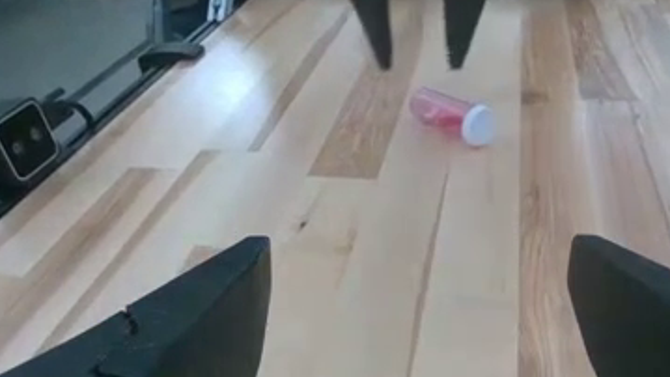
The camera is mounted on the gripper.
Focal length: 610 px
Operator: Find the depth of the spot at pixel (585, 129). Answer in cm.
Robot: The depth of the spot at pixel (585, 129) is 41 centimeters.
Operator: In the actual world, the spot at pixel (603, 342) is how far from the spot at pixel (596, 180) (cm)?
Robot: The real-world distance between the spot at pixel (603, 342) and the spot at pixel (596, 180) is approximately 30 centimeters.
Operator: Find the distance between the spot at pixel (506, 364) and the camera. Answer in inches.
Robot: Looking through the camera, the spot at pixel (506, 364) is about 10 inches away.
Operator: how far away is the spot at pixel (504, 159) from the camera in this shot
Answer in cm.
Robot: Along the camera's viewing axis, the spot at pixel (504, 159) is 39 centimeters out.
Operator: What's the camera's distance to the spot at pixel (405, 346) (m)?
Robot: The spot at pixel (405, 346) lies at roughly 0.28 meters from the camera.
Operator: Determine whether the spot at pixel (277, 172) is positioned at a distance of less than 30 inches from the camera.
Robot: yes
